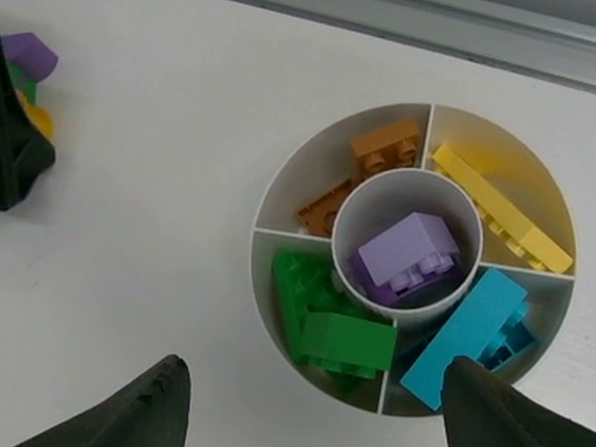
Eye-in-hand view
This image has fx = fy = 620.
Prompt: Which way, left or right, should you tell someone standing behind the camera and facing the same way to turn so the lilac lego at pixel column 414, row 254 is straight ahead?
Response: right

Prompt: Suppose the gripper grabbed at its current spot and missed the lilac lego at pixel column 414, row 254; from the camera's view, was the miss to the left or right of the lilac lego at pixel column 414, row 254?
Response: left

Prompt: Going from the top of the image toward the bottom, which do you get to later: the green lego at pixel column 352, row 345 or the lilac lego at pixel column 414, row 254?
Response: the green lego

